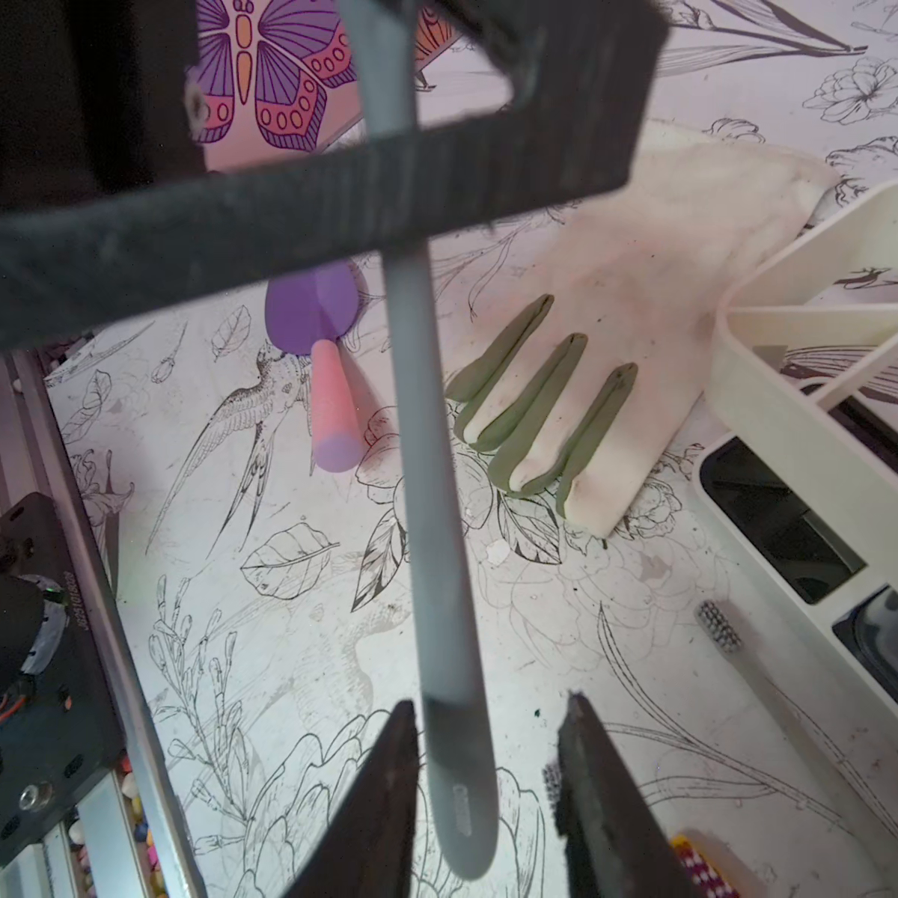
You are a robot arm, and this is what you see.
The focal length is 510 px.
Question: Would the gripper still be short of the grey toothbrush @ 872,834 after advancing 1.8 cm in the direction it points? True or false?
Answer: true

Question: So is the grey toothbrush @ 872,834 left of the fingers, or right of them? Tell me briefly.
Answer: Horizontally, the grey toothbrush @ 872,834 is offset from the gripper to the right.

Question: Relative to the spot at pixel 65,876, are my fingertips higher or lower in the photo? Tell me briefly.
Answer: The fingertips are higher in the photo.

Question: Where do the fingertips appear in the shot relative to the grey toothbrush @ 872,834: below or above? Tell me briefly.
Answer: The fingertips appear above the grey toothbrush @ 872,834 in the shot.

